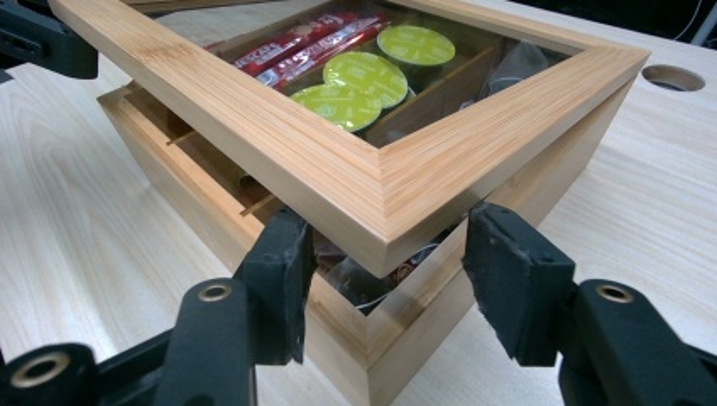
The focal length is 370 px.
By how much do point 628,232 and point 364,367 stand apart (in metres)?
0.205

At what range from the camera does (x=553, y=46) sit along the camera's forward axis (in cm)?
21.5

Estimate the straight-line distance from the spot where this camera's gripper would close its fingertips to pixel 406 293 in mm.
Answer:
29

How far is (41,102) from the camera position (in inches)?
14.32

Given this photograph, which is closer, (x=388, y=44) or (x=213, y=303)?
(x=213, y=303)

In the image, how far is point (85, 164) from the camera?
294 millimetres

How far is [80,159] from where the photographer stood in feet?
0.980

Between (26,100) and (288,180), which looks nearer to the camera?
(288,180)

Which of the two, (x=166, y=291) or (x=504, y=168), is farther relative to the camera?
(x=166, y=291)

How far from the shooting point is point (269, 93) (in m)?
0.117

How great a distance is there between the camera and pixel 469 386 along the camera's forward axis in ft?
0.563

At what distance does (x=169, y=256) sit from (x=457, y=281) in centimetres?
18.4

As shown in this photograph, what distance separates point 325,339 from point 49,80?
0.461 meters

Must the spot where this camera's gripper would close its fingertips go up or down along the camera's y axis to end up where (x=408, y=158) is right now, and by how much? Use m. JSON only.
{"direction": "up", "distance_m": 0.018}

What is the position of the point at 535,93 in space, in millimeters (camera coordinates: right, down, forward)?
(71, -44, 147)

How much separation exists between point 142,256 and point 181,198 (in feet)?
0.197

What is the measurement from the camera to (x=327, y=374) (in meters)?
0.169

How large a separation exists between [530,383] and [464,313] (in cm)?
4.2

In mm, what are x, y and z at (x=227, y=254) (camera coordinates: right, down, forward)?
(-69, 27, 193)

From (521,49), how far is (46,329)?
0.317m

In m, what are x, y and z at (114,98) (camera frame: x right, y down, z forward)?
(-0.146, -0.062, 0.218)

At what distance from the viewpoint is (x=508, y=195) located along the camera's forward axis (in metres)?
0.165

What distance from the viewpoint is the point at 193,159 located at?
17.9 cm

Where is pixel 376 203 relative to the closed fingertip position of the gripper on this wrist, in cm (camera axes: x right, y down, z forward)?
(-0.5, -0.6, -3.3)

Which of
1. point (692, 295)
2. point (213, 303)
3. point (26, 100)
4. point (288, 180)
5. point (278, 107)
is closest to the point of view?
point (213, 303)

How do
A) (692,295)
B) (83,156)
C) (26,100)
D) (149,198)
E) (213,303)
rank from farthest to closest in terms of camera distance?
1. (26,100)
2. (83,156)
3. (149,198)
4. (692,295)
5. (213,303)

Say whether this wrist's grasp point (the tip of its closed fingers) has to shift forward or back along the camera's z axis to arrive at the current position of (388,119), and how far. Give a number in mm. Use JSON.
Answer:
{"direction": "forward", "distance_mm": 78}
